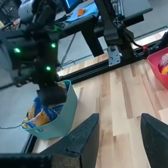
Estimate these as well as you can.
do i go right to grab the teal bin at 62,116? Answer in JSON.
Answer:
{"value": false}
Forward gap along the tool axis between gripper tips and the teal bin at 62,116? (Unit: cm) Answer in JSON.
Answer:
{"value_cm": 32.2}
